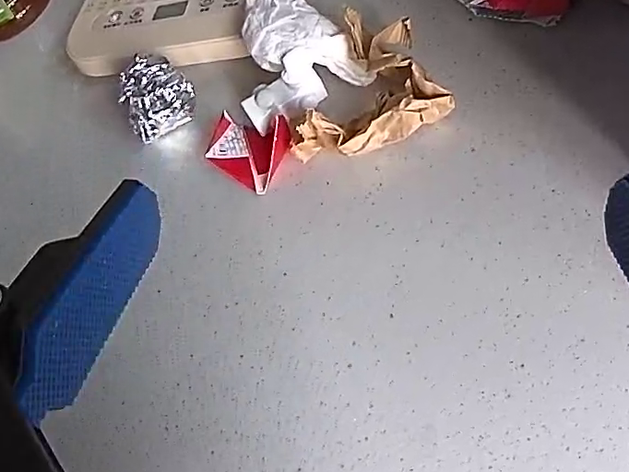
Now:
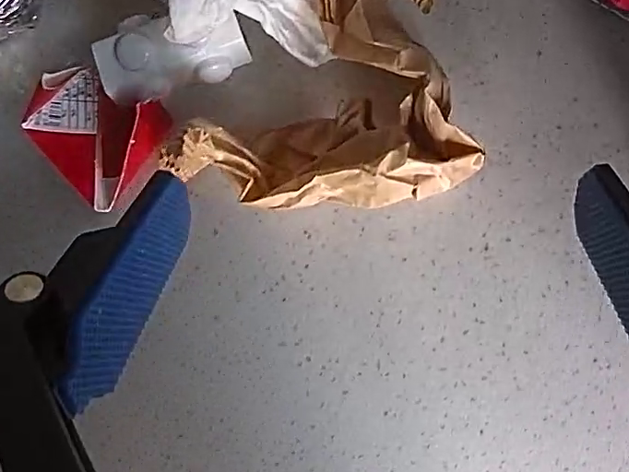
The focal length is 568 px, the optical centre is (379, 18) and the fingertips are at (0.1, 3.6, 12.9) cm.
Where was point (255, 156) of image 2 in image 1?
[340, 125]
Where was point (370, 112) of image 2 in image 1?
[391, 93]
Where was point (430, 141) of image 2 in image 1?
[423, 94]
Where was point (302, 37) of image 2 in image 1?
[350, 73]
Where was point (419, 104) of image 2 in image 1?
[412, 78]
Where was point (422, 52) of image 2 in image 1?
[409, 56]
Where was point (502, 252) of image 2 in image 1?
[482, 149]
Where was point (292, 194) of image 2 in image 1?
[363, 137]
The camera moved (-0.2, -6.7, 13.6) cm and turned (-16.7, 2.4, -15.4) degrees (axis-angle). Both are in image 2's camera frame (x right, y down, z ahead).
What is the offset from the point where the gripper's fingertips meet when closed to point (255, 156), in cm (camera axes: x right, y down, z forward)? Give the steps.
In image 1: (340, 125)
Lens distortion: small
With the camera's turn undone = (340, 125) rotated by (16.7, -2.4, 15.4) degrees = (312, -57)
Disparity in y = -57 - 156 = -213 px
Pixels from centre = -57 - 18 = -75 px
Depth = (focal length × move down - pixels from centre × move ahead) / disparity = (568 × (-6.7) - (-75) × 13.6) / (-213) = (-3805.6 - (-1020)) / (-213) = -2785.6 / (-213) = 13.1 cm
Right of the camera ≈ -3.0 cm
Down from the camera ≈ 3.3 cm
From the fingertips = (right, down, depth) - fingertips = (-3.0, 3.3, 13.1) - (0.1, 3.6, 12.9) = (-3.1, -0.3, 0.2) cm
Would the fingertips close on that exact spot? maybe
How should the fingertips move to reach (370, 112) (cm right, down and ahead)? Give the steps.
In image 1: (391, 93)
Lens distortion: small
With the camera's turn undone = (391, 93) rotated by (16.7, -2.4, 15.4) degrees = (369, -75)
Disparity in y = -75 - 112 = -187 px
Pixels from centre = -75 - 18 = -93 px
Depth = (focal length × move down - pixels from centre × move ahead) / disparity = (568 × (-6.7) - (-93) × 13.6) / (-187) = (-3805.6 - (-1264.8)) / (-187) = -2540.8 / (-187) = 13.6 cm
Right of the camera = (x - centre x) × depth / focal length = (370 - 379) × 13.6 / 568 = -0.2 cm
Down from the camera = (y - centre y) × depth / focal length = (112 - 18) × 13.6 / 568 = 2.3 cm
From the fingertips = (right, down, depth) - fingertips = (-0.2, 2.3, 13.6) - (0.1, 3.6, 12.9) = (-0.3, -1.3, 0.7) cm
Would the fingertips close on that exact spot? maybe
